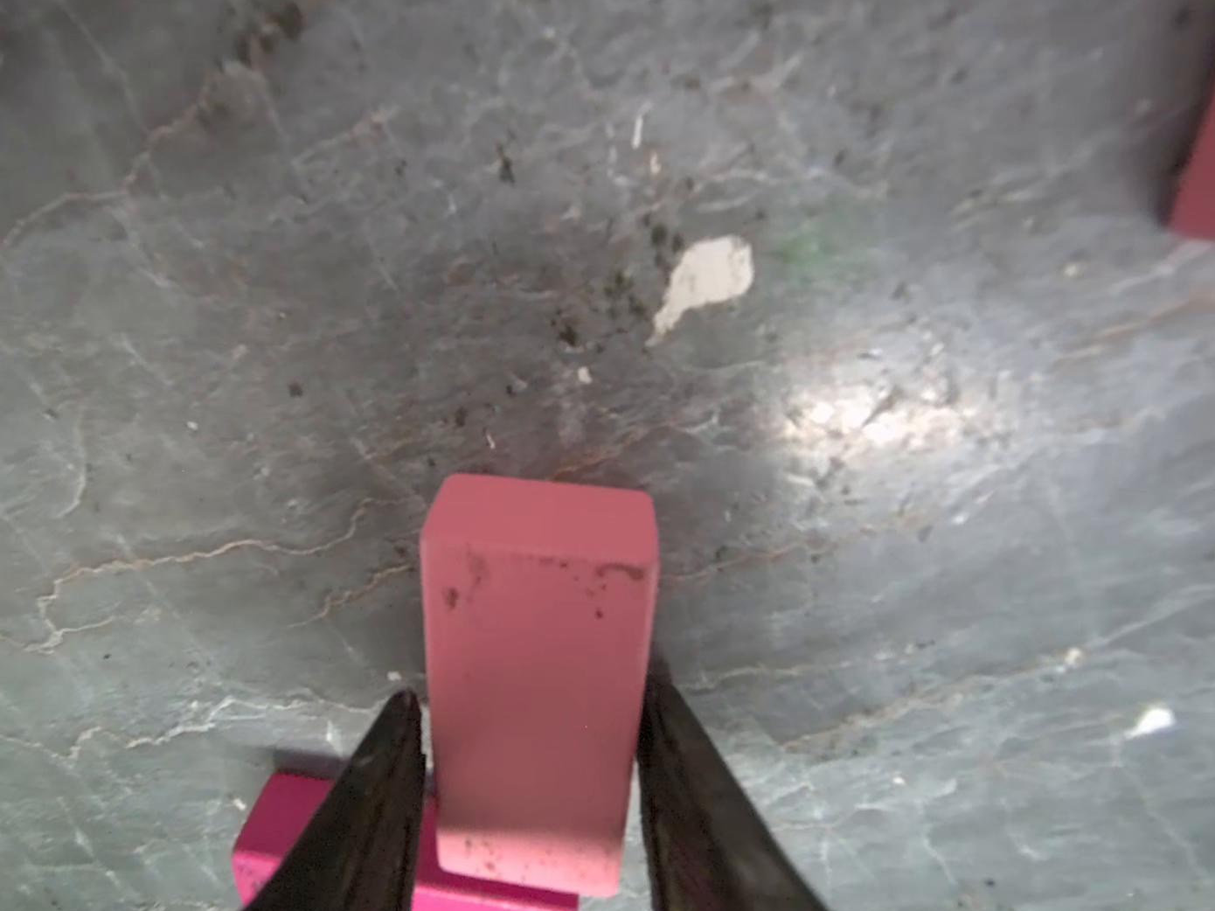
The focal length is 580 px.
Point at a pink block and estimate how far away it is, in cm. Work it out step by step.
Pixel: (551, 597)
Opposite edges: (428, 674), (642, 696)
Span in pixels = sqrt((642 - 428)^2 + (696 - 674)^2) = 215 px
Physical span: about 2.8 cm
Depth = focal length * physical span / span in pixels = 580 * 2.8 / 215 = 7.6 cm
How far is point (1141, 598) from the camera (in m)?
0.077
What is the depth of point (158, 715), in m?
0.112
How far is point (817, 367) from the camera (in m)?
0.072
